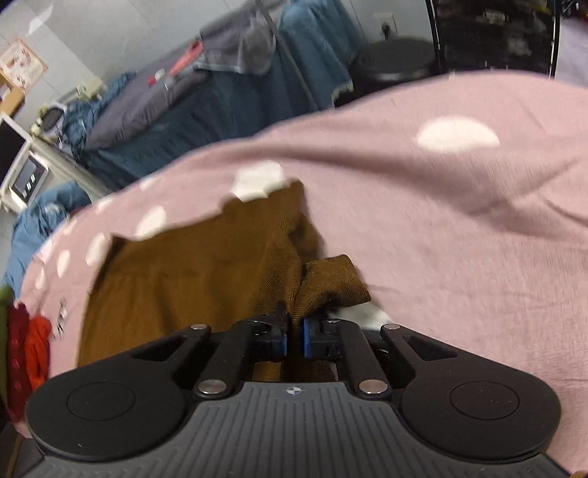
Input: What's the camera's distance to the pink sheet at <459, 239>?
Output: About 15.3 cm.
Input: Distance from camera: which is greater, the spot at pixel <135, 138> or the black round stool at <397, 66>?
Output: The spot at pixel <135, 138>.
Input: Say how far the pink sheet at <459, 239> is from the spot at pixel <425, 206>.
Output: About 3.6 cm.
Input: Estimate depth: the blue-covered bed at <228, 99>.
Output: About 68.9 cm.
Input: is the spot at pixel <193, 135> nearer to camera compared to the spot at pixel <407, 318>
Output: No.
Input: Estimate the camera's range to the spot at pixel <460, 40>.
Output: About 47.7 cm.
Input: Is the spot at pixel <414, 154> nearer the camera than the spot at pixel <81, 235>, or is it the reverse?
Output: The spot at pixel <414, 154>.
